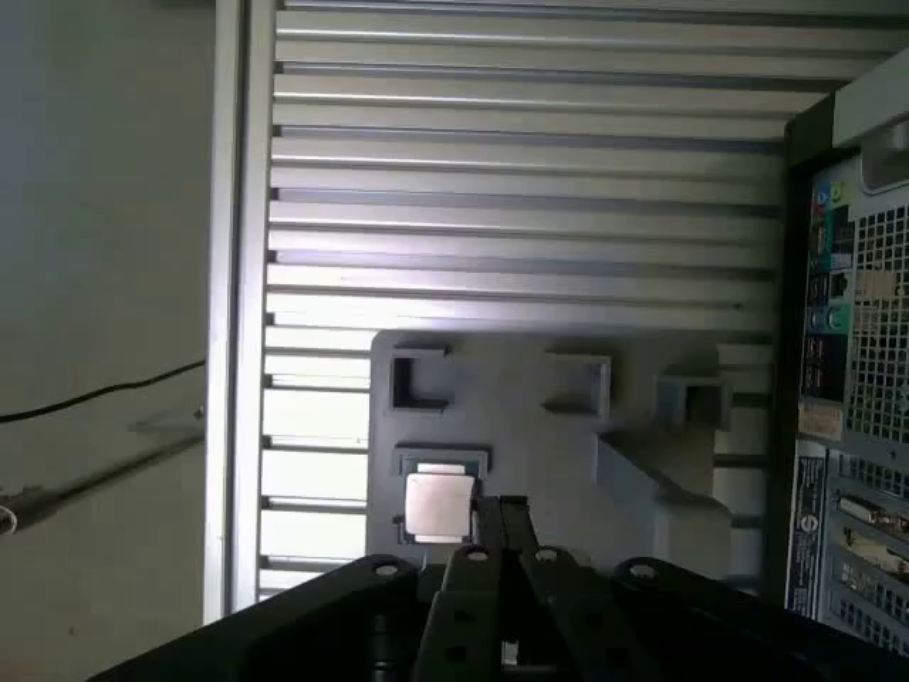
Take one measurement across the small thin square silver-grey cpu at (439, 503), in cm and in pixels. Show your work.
Actual span ≈ 4.2 cm
Opposite edges: (438, 544), (440, 475)
Span in pixels = sqrt((440 - 438)^2 + (544 - 475)^2) = 69 px
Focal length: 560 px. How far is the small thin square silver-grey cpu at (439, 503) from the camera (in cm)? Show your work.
Depth = focal length * actual span / span in pixels = 560 * 4.2 / 69 = 34.1 cm
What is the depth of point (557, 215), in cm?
35.3
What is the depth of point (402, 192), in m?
0.354
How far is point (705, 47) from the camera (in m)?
0.346
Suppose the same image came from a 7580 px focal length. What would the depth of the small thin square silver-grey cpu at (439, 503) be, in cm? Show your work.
Depth = focal length * actual span / span in pixels = 7580 * 4.2 / 69 = 461.4 cm
